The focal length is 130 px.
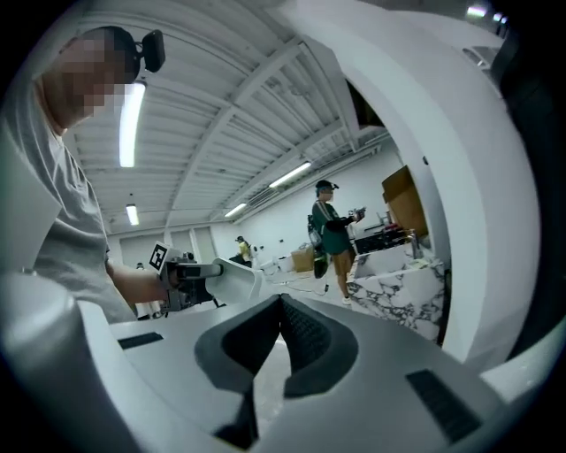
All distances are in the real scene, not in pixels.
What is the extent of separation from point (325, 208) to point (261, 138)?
68.04 inches

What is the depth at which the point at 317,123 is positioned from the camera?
205.3 cm

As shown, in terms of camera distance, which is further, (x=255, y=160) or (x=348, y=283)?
(x=255, y=160)

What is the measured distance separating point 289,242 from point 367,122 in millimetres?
4105

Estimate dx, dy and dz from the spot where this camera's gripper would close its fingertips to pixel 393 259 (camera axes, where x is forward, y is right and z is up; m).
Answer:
(0.672, 0.810, -0.166)

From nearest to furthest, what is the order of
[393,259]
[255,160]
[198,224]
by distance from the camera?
1. [393,259]
2. [255,160]
3. [198,224]

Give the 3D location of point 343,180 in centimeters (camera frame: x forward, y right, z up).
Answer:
(357.0, 180.7, 143.3)

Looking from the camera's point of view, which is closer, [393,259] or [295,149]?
[393,259]

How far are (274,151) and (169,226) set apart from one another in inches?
167.64

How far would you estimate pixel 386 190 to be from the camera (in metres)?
1.05

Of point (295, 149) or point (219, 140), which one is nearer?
point (219, 140)

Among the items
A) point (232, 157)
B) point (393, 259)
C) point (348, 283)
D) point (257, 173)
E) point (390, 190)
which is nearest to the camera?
point (348, 283)

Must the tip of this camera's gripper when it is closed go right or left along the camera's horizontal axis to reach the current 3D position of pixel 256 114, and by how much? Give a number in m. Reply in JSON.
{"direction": "left", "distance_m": 0.368}

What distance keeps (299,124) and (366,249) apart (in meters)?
2.26

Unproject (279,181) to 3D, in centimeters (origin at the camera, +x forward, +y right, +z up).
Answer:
(323.7, -6.9, 118.5)

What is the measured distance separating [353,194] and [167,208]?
209.93 inches

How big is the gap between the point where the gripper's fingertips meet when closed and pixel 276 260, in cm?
498.9

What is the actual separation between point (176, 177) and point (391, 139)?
5.27 m

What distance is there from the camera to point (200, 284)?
26.7 centimetres

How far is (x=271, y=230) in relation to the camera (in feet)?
17.01

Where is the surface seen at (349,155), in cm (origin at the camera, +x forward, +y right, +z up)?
(308.9, 182.3, 198.0)

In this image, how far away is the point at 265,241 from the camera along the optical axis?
5.40 m

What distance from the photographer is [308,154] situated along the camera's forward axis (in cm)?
298.6

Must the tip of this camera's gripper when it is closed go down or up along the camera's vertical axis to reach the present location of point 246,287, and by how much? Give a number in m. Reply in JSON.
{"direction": "down", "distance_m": 0.050}

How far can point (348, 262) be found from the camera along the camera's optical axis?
1.47 metres

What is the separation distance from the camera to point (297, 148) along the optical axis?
7.811 feet

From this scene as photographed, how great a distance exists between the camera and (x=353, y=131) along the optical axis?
6.775 ft
